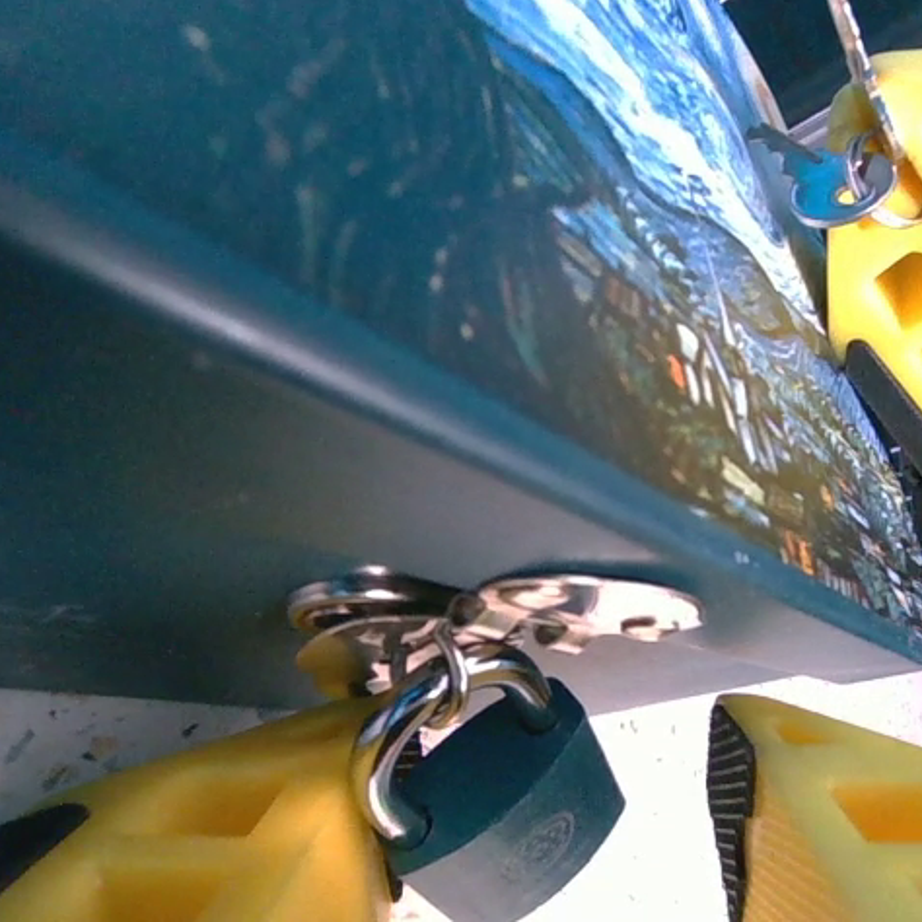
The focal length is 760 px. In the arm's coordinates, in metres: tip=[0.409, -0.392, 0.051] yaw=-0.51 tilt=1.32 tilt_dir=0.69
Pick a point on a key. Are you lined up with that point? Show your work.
Key: pixel (808, 168)
Going straight down, the gripper lands at: (560, 732)
Gap right in the image ≈ -0.004 m
Gap up in the image ≈ 0.075 m
Image right, in the arm's axes = (cos(yaw), sin(yaw)) = (cos(-0.51), sin(-0.51)) = (0.873, -0.488)
Image up, in the arm's axes = (-sin(yaw), cos(yaw)) = (0.488, 0.873)
Move = gap right × image right + gap up × image up = -0.004 × (0.873, -0.488) + 0.075 × (0.488, 0.873) = (0.033, 0.067) m
New position = tip + move = (0.409, -0.392) + (0.033, 0.067) = (0.442, -0.325) m
Distance to move = √(0.033² + 0.067²) = 0.075 m
Lined up (within 0.02 m)? 0.075 ≥ 0.02, so no
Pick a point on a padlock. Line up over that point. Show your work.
Padlock: pixel (506, 823)
Going straight down, the gripper lands at: (560, 732)
Gap right in the image ≈ -0.019 m
Gap up in the image ≈ -0.014 m
Image right, in the arm's axes = (cos(yaw), sin(yaw)) = (cos(-0.51), sin(-0.51)) = (0.873, -0.488)
Image up, in the arm's axes = (-sin(yaw), cos(yaw)) = (0.488, 0.873)
Move = gap right × image right + gap up × image up = -0.019 × (0.873, -0.488) + (-0.014) × (0.488, 0.873) = (-0.023, -0.003) m
New position = tip + move = (0.409, -0.392) + (-0.023, -0.003) = (0.386, -0.395) m
Distance to move = √((-0.023)² + (-0.003)²) = 0.023 m
Lined up before the move (within 0.02 m)? 0.023 ≥ 0.02, so no
